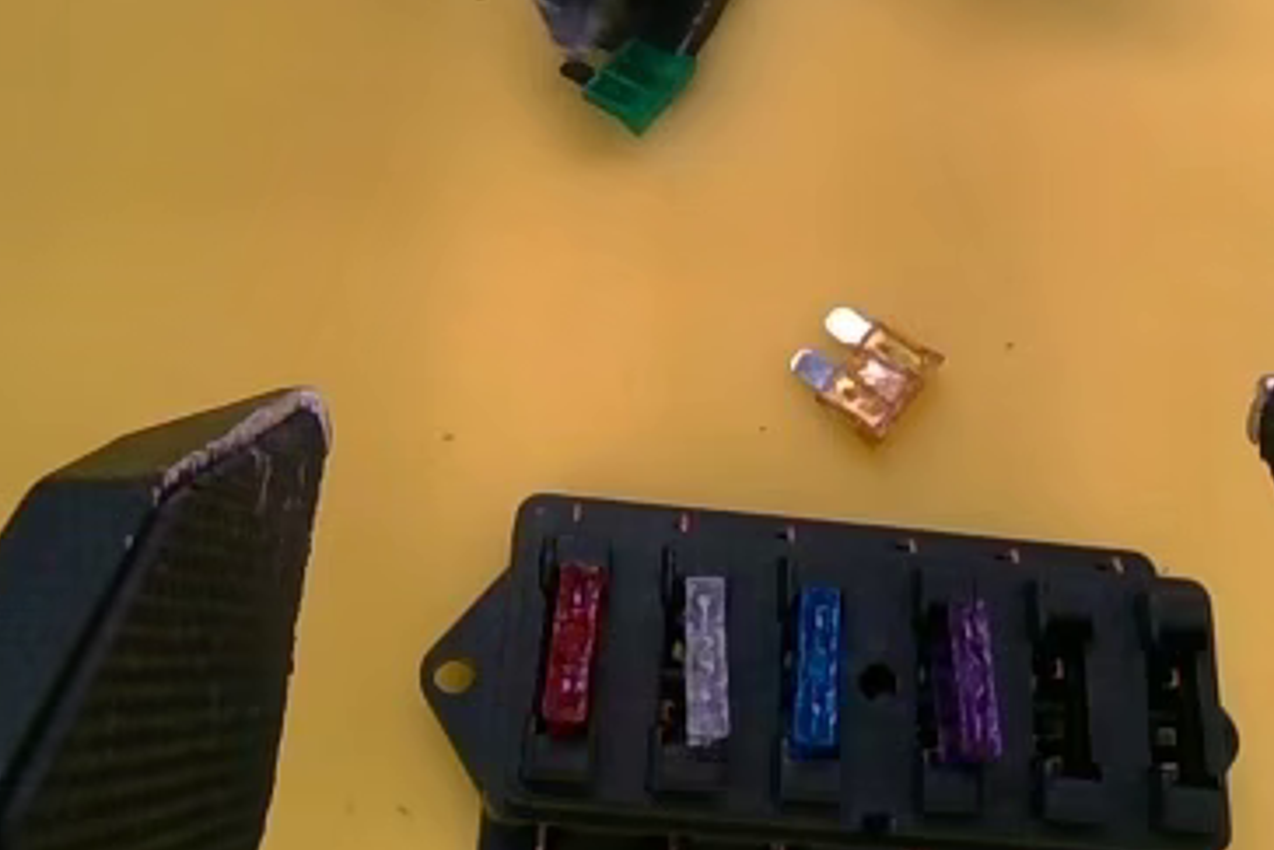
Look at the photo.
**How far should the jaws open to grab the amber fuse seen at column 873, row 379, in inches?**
0.7 inches.

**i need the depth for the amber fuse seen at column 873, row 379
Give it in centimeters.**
21.0 centimeters.

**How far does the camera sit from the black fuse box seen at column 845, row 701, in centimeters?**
16.6 centimeters.

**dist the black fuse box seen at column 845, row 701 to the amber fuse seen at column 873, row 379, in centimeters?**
5.8 centimeters.

